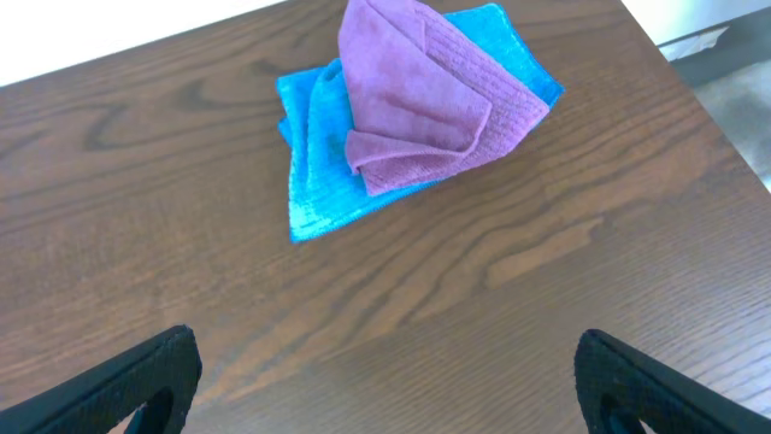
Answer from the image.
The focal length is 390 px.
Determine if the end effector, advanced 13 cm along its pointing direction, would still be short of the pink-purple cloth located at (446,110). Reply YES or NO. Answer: YES
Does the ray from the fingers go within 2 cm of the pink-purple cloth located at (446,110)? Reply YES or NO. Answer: NO
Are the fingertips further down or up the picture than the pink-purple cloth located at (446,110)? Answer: down
